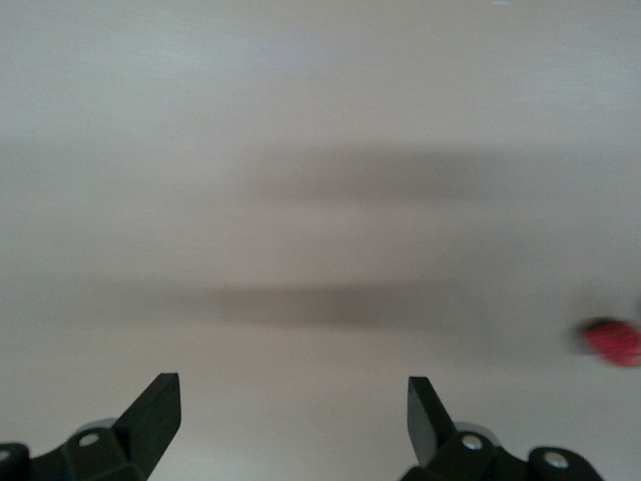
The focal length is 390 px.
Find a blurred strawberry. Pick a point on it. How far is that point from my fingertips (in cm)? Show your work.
Where the fingertips would meet: at (297, 383), depth ~ 16.4 cm
Blurred strawberry: at (613, 342), depth ~ 25.4 cm
Ahead = object depth - fingertip depth = 25.4 - 16.4 = 9.0 cm
Right of the fingertips ~ 20.3 cm
Down from the fingertips ~ 0.7 cm
Straight-line distance = sqrt(ahead**2 + right**2 + down**2) = sqrt(9.0**2 + 20.3**2 + 0.7**2) = 22.2 cm
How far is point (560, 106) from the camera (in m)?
0.224
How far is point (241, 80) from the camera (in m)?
0.217
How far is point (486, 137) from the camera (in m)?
0.229
